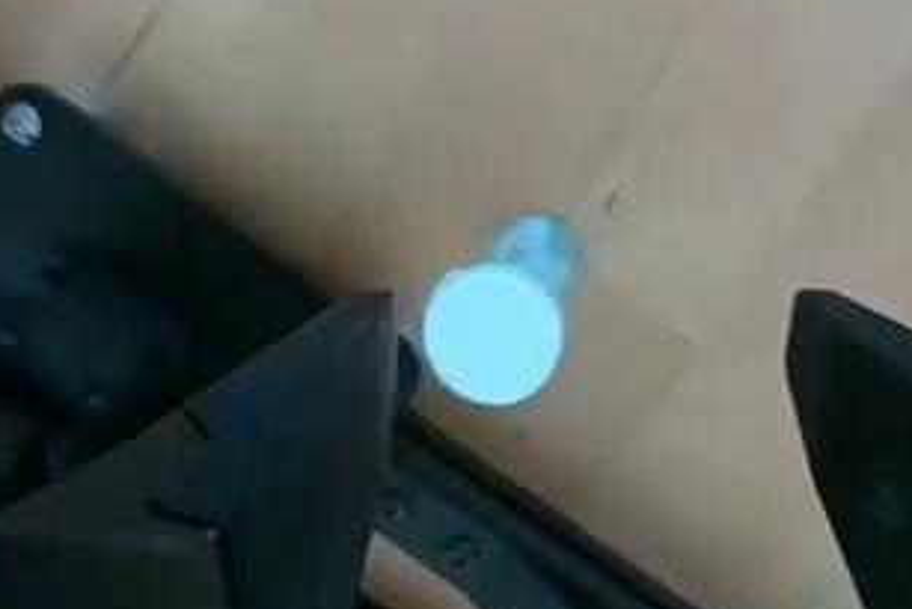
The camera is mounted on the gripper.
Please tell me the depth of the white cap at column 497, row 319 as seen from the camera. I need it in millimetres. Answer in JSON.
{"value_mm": 185}

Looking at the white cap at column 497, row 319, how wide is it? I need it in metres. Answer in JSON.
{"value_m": 0.027}

